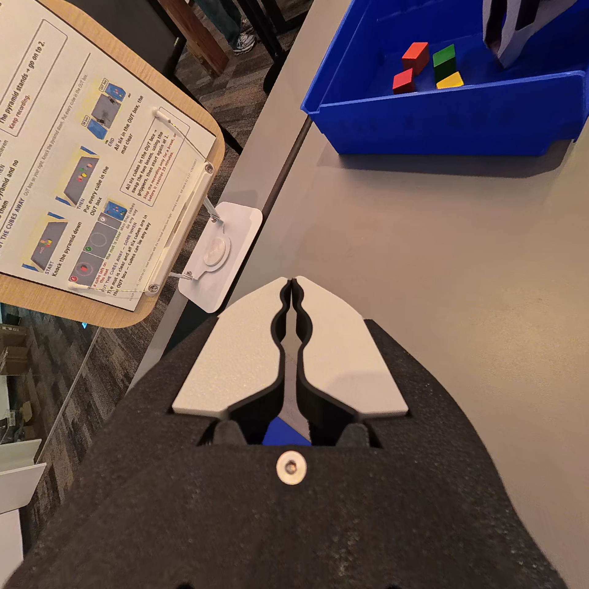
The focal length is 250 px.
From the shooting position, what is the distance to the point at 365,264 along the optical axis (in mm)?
340

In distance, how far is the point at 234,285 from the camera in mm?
475

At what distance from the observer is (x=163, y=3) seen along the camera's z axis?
194.3 cm

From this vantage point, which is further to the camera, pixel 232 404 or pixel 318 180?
pixel 318 180

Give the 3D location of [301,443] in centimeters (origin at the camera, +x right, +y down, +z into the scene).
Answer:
(0.9, 19.2, 31.7)

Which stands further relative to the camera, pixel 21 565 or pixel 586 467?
pixel 586 467

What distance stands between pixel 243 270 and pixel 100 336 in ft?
8.77

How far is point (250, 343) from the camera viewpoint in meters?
0.08

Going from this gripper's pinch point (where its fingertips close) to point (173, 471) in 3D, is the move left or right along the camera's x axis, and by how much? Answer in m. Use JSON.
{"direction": "left", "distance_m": 0.023}

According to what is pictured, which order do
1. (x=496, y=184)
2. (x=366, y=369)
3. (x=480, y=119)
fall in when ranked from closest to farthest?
(x=366, y=369) → (x=480, y=119) → (x=496, y=184)

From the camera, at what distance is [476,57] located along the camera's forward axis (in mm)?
332

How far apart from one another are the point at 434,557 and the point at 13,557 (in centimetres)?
358.7

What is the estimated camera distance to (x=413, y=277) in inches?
11.90

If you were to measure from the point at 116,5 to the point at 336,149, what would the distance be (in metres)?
0.71

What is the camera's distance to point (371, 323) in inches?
3.72

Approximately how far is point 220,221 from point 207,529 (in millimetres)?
543

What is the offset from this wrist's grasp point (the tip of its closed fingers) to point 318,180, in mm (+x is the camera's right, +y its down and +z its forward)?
(42, -190, 284)

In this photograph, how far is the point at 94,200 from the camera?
312mm

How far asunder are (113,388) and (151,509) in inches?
99.90

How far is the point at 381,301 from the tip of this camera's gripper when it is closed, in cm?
20.5

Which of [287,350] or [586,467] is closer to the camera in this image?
[586,467]

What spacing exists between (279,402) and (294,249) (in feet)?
1.17

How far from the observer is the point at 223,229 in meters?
0.53

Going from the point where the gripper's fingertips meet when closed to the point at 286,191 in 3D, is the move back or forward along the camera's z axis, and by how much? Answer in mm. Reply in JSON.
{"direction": "forward", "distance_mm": 320}

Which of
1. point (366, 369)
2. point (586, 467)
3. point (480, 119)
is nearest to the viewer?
point (366, 369)

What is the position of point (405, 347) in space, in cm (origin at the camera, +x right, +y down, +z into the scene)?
(12.9, 6.1, 28.7)

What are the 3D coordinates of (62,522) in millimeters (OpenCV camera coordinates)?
(-42, 41, 45)
